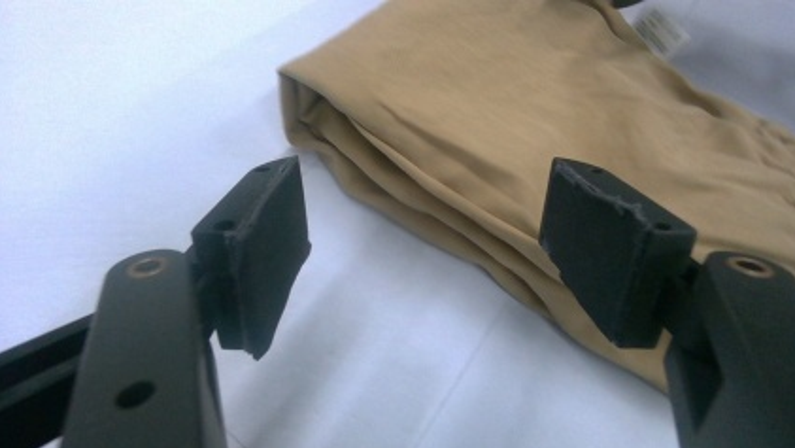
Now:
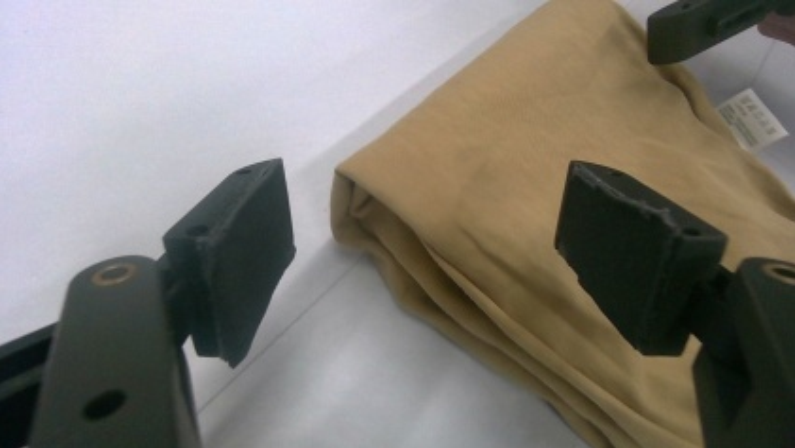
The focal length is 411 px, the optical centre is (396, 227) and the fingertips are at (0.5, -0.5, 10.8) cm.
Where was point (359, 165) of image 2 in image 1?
[296, 64]
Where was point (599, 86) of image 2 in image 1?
[519, 9]
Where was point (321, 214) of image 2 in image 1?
[276, 126]
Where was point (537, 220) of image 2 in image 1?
[457, 107]
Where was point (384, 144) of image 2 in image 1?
[320, 50]
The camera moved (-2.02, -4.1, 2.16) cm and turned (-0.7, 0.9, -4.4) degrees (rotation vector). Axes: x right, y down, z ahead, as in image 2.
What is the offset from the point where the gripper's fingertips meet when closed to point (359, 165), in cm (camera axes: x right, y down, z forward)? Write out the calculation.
In image 1: (296, 64)
Lens distortion: small
Without the rotation = (296, 64) rotated by (0.7, -0.9, 4.4) degrees = (302, 50)
Disparity in y = 50 − 165 = -115 px
Pixels from centre = 50 − 227 = -177 px
Depth = (focal length × move down − pixels from centre × move ahead) / disparity = (411 × (-4.1) − (-177) × 2.16) / (-115) = (-1685.1 − (-382.32)) / (-115) = -1302.78 / (-115) = 11.3 cm
Right of the camera = (x − centre x) × depth / focal length = (359 − 396) × 11.3 / 411 = -1.0 cm
Down from the camera = (y − centre y) × depth / focal length = (165 − 227) × 11.3 / 411 = -1.7 cm
Offset = (right, down, depth) − fingertips = (-1.0, -1.7, 11.3) − (0.5, -0.5, 10.8) = (-1.5, -1.2, 0.5) cm
Is that point where the fingertips would close? maybe
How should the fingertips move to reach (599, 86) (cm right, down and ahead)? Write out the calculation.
In image 1: (519, 9)
Lens distortion: small
Without the rotation = (519, 9) rotated by (0.7, -0.9, 4.4) degrees = (529, 13)
Disparity in y = 13 − 86 = -73 px
Pixels from centre = 13 − 227 = -214 px
Depth = (focal length × move down − pixels from centre × move ahead) / disparity = (411 × (-4.1) − (-214) × 2.16) / (-73) = (-1685.1 − (-462.24)) / (-73) = -1222.86 / (-73) = 16.8 cm
Right of the camera = (x − centre x) × depth / focal length = (599 − 396) × 16.8 / 411 = 8.3 cm
Down from the camera = (y − centre y) × depth / focal length = (86 − 227) × 16.8 / 411 = -5.8 cm
Offset = (right, down, depth) − fingertips = (8.3, -5.8, 16.8) − (0.5, -0.5, 10.8) = (7.8, -5.3, 6.0) cm
Is that point where the fingertips would close? no
